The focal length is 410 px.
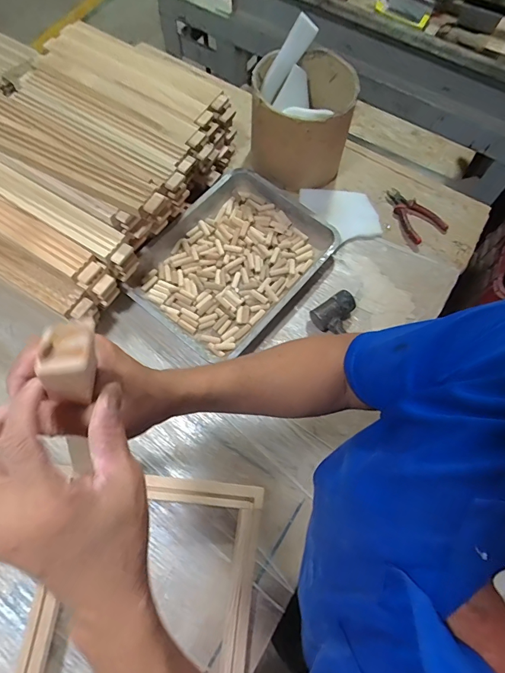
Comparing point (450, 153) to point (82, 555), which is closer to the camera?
point (82, 555)

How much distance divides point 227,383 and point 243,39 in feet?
4.300

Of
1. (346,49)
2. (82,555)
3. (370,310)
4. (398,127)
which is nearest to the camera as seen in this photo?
(82,555)

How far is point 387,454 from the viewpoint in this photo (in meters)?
0.324

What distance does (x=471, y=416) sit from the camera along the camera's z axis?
0.259 m

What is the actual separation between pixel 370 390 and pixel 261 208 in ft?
1.987

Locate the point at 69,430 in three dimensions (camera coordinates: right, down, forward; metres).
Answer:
(-0.135, 0.070, 0.303)

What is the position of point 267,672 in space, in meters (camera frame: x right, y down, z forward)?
(0.046, 1.032, 1.257)

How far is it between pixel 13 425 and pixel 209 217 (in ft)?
2.390

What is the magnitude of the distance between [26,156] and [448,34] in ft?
5.908

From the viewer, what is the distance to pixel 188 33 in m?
1.363

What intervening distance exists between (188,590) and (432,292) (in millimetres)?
710

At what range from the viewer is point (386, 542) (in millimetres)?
281

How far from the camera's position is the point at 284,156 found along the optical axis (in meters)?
0.866

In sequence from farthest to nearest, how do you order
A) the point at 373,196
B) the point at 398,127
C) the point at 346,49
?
the point at 398,127, the point at 346,49, the point at 373,196

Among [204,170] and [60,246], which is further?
[204,170]

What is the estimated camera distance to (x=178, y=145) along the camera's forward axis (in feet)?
2.593

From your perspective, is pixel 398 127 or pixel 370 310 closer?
pixel 370 310

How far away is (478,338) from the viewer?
290 mm

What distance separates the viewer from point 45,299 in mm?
689

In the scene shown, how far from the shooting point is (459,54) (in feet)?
3.450

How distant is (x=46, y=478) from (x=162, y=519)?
49.6cm

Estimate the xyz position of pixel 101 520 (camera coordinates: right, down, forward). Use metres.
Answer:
(-0.093, 0.113, 0.252)
